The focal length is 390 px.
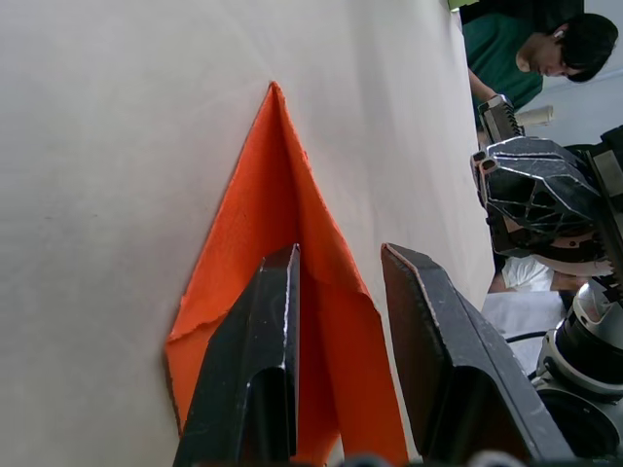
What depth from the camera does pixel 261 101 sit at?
0.463 feet

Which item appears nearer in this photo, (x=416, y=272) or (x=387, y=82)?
(x=416, y=272)

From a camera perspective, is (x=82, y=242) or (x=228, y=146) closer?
(x=82, y=242)

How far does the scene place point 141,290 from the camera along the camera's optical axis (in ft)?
0.301

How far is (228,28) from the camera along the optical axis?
130 millimetres

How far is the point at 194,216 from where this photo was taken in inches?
4.23

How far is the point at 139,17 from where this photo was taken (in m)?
0.100

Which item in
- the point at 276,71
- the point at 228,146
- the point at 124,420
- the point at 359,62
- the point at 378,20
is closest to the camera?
the point at 124,420

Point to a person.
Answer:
(534, 53)

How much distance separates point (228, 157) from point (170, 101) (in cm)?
2.4

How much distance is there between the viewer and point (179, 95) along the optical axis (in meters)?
0.109

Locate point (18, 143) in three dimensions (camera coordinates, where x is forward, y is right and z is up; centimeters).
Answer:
(7.3, -5.7, 1.7)

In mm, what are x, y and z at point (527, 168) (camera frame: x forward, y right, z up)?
(115, 65, 19)

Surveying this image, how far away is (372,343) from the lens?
10.0cm

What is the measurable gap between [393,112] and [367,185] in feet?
0.289

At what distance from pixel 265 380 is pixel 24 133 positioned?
66 millimetres

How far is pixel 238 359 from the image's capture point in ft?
0.205

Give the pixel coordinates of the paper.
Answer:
[281, 223]

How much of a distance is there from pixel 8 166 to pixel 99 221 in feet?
0.065
